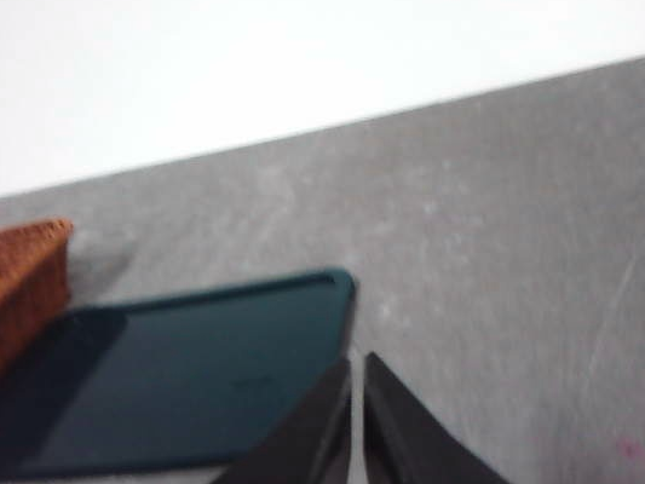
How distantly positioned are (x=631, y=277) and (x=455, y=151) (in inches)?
10.33

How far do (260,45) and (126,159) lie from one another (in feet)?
0.89

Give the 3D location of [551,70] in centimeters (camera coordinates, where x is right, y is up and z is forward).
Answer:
(27.6, 20.7, 64.6)

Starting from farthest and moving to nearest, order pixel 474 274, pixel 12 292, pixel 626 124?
pixel 626 124 → pixel 12 292 → pixel 474 274

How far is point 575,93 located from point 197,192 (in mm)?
447

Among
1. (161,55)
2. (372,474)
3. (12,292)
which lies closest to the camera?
(372,474)

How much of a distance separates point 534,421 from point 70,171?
77.8 centimetres

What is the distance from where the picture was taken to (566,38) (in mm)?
624

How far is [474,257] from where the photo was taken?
1.267ft

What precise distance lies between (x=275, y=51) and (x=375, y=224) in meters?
0.33

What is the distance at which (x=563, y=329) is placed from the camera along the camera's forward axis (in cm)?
30.1

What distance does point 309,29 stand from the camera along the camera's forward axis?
67.1 centimetres

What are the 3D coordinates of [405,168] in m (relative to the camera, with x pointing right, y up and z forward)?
(0.085, 0.075, 0.551)

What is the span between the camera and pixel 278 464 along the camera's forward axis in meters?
0.08

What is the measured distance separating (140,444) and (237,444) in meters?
0.06

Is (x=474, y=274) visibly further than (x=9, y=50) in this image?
No

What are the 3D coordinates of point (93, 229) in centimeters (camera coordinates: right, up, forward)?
(-26.6, 1.5, 65.7)

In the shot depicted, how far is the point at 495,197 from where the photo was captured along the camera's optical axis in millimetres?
450

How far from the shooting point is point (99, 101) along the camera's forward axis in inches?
30.39

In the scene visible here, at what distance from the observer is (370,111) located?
711 mm

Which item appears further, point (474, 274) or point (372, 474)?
point (474, 274)

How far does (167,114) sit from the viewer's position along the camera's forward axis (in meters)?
0.76

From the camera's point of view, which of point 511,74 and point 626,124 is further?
point 511,74
